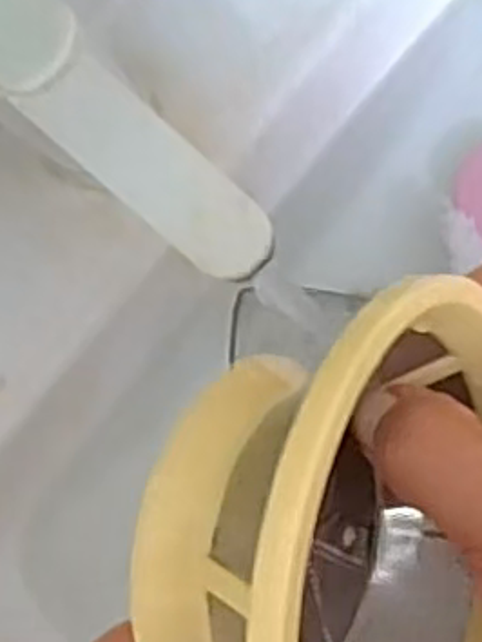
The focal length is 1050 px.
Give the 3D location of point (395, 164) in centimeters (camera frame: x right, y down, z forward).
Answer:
(8.2, -8.2, 55.3)

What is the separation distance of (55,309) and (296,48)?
15.5 centimetres

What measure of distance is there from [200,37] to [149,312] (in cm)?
12.1

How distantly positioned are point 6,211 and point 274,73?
13.2 centimetres

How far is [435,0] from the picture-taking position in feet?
1.613

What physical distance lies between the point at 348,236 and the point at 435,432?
348 millimetres

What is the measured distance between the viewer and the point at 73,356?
18.77 inches

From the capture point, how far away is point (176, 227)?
342mm

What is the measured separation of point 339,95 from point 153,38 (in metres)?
0.088

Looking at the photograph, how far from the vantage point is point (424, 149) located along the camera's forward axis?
551 mm

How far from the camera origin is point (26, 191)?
478mm

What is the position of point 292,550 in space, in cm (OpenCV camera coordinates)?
(0.8, 3.7, 16.8)

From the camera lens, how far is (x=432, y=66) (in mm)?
533

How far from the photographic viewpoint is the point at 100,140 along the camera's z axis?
344mm

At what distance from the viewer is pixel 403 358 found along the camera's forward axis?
246 mm

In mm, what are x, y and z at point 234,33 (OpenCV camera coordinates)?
(-2, -123, 463)

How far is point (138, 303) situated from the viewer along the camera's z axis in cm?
47.7
